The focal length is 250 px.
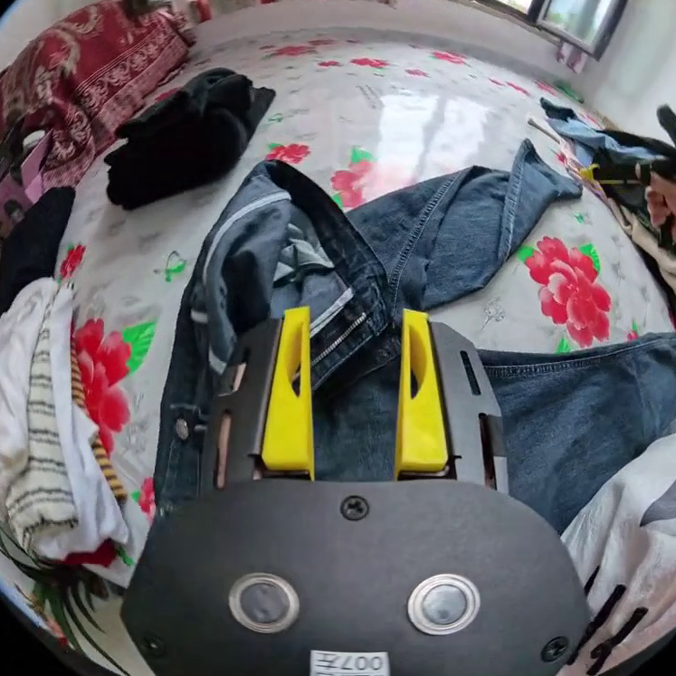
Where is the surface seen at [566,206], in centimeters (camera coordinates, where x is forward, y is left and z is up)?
(40.2, -55.1, 30.6)

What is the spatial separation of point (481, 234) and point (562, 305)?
7.51 inches

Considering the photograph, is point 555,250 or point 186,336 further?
point 555,250

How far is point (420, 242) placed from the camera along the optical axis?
352 mm

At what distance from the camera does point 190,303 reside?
10.87 inches

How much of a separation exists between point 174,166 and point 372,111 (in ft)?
1.67

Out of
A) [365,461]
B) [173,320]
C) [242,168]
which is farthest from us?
[242,168]

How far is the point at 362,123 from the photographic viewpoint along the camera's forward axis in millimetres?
476

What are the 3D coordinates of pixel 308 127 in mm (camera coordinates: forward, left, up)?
(470, 82, 492)

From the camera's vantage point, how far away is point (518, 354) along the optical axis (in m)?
0.29

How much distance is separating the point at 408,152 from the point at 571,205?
443 millimetres

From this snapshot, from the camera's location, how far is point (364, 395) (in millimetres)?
274

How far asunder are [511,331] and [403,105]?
2.268ft

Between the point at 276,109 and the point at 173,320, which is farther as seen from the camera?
the point at 276,109

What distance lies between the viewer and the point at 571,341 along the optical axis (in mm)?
307

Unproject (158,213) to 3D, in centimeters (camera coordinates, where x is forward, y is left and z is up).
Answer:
(39.0, 35.7, 23.1)

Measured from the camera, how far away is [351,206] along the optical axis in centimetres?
38.6

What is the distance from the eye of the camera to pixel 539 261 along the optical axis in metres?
0.35

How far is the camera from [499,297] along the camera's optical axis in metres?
0.33

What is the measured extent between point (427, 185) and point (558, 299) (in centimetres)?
31.2

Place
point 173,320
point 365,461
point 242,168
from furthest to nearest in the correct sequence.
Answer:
point 242,168 → point 173,320 → point 365,461

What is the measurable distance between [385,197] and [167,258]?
14.87 inches
